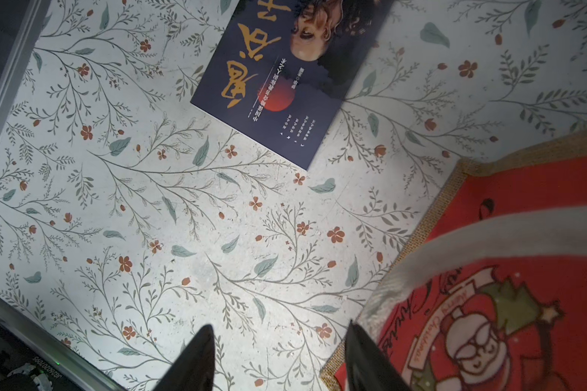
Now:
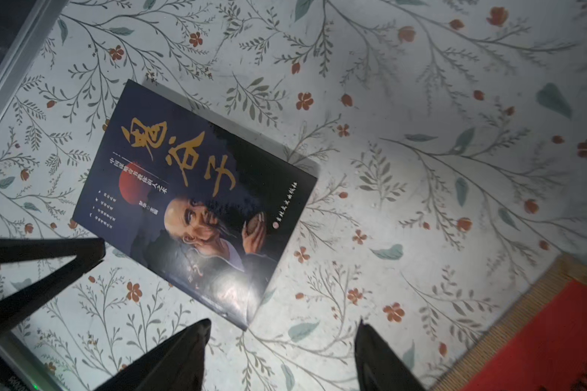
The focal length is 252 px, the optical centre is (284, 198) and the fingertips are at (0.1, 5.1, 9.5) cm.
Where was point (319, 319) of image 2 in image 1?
[277, 254]
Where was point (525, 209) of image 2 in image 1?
[426, 128]
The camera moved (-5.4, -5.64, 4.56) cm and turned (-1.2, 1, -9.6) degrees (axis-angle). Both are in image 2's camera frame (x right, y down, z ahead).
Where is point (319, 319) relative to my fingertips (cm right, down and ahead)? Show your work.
Same point in image 1: (277, 254)
Lens distortion: small
Corrected for the turn = (277, 254) rotated by (1.2, -1, 9.6) degrees = (264, 246)
Disparity in y = 246 - 319 = -73 px
Pixels from centre = 246 - 198 = 48 px
Depth = (focal length * move down - pixels from centre * move ahead) / disparity = (252 * (-5.64) - 48 * 4.56) / (-73) = (-1421.28 - 218.88) / (-73) = -1640.16 / (-73) = 22.5 cm
Right of the camera ~ 3.1 cm
Down from the camera ~ 10.1 cm
Offset = (right, down, depth) - fingertips = (3.1, 10.1, 22.5) - (0.1, 5.1, 9.5) = (3.0, 5.0, 13.0) cm
Between the fingers? no
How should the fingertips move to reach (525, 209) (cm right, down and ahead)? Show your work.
Same point in image 1: (426, 128)
Lens distortion: small
Corrected for the turn = (426, 128) rotated by (1.2, -1, 9.6) degrees = (431, 147)
Disparity in x = 431 - 525 = -94 px
Pixels from centre = 431 - 284 = 147 px
Depth = (focal length * move right - pixels from centre * move ahead) / disparity = (252 * (-5.4) - 147 * 4.56) / (-94) = (-1360.8 - 670.32) / (-94) = -2031.12 / (-94) = 21.6 cm
Right of the camera = (x - centre x) * depth / focal length = (525 - 284) * 21.6 / 252 = 20.7 cm
Down from the camera = (y - centre y) * depth / focal length = (209 - 198) * 21.6 / 252 = 0.9 cm
Offset = (right, down, depth) - fingertips = (20.7, 0.9, 21.6) - (0.1, 5.1, 9.5) = (20.6, -4.2, 12.1) cm
Between the fingers? no
